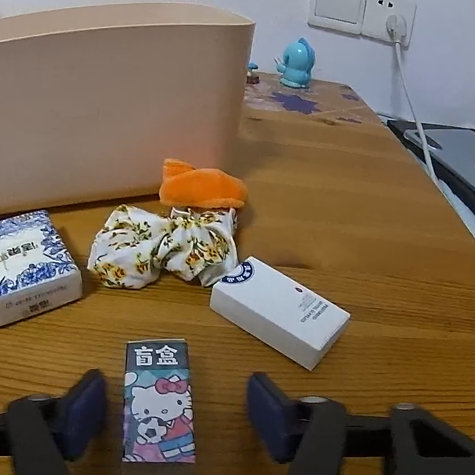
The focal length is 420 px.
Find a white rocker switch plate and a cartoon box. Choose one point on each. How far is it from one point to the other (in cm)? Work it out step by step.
White rocker switch plate: at (337, 5), depth ≈ 47.4 cm
Cartoon box: at (159, 408), depth ≈ 13.3 cm
Gap across the image ≈ 49.8 cm
Depth gap = 47.4 − 13.3 = 34.1 cm
Straight-line distance = √(gap across the image² + depth gap²) = √(49.8² + 34.1²) = 60.4 cm
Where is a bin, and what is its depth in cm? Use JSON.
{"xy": [40, 116], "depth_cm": 20.0}
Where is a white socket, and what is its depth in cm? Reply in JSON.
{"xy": [391, 19], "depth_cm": 46.8}
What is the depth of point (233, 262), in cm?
20.7
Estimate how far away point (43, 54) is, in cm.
17.6
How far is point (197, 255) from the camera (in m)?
0.198
